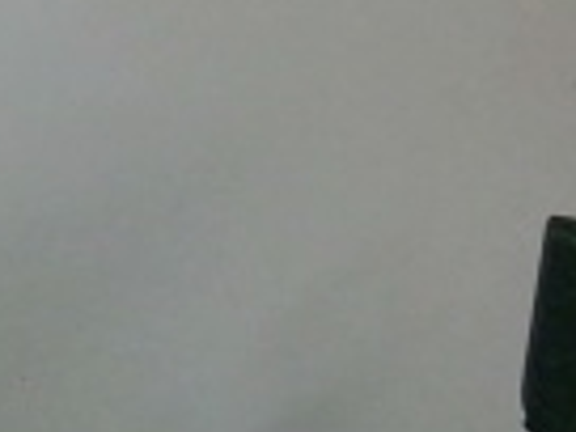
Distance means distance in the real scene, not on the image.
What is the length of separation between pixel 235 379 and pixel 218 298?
0.017 metres

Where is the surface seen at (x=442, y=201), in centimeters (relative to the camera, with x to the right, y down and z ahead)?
(3.0, -0.3, 19.1)

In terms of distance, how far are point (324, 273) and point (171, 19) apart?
7.8 centimetres

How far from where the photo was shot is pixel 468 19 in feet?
0.727

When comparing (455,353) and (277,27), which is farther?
(277,27)

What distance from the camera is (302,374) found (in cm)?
16.7

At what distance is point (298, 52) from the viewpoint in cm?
21.4

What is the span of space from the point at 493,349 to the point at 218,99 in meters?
0.078

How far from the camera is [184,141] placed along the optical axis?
0.197 m

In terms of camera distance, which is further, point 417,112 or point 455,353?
point 417,112

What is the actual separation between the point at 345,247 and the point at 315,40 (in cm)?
5.8

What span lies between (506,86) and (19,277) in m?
0.112

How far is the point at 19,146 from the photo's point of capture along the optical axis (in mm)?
195

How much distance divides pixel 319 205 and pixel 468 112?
4.1 centimetres

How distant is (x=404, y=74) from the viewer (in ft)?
0.692

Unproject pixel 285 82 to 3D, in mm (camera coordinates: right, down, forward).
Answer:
(-1, -30, 209)

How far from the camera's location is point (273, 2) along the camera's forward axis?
0.734 ft

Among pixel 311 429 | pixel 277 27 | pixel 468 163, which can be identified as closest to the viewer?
pixel 311 429

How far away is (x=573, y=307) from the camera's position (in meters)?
0.098

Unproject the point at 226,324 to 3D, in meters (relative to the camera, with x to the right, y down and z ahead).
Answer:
(-0.012, 0.020, 0.172)

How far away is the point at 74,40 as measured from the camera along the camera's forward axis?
214 millimetres

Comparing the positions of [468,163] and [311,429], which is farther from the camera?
[468,163]

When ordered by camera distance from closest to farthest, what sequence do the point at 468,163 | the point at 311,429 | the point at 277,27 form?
1. the point at 311,429
2. the point at 468,163
3. the point at 277,27
